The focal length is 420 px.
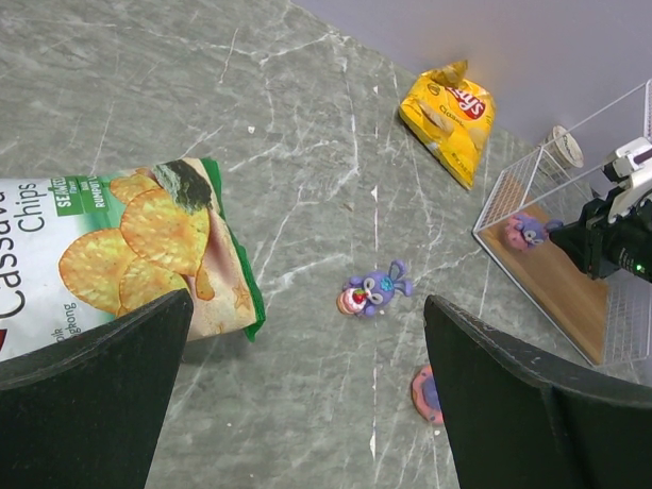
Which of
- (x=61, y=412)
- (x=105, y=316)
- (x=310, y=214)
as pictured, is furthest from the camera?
(x=310, y=214)

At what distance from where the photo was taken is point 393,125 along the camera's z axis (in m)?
0.628

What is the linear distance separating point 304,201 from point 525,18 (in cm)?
47.5

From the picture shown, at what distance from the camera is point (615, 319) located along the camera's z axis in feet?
2.486

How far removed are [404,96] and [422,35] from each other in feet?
0.338

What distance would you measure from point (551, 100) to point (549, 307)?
15.53 inches

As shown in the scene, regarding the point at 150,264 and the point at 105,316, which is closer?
the point at 105,316

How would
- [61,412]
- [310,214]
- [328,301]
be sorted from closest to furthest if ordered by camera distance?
[61,412] < [328,301] < [310,214]

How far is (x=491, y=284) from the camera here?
1.980 feet

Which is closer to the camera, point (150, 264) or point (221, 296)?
point (150, 264)

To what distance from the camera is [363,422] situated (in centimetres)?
40.8

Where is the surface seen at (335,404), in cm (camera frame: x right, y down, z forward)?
(0.9, 15.5, 40.0)

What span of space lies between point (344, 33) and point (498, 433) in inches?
26.92

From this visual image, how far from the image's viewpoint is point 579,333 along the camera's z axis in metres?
0.651

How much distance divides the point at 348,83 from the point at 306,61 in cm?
6.9

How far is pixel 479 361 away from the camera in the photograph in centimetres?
9.6

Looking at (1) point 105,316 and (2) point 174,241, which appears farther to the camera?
(2) point 174,241

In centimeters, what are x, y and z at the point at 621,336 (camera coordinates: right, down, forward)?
(53.5, 16.6, 74.7)

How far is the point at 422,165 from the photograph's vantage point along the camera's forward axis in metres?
0.627

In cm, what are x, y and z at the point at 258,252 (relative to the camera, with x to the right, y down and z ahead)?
(-6.8, 0.8, 42.3)

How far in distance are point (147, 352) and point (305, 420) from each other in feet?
0.979

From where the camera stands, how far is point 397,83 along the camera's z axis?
0.681 m

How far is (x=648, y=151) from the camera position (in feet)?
1.386
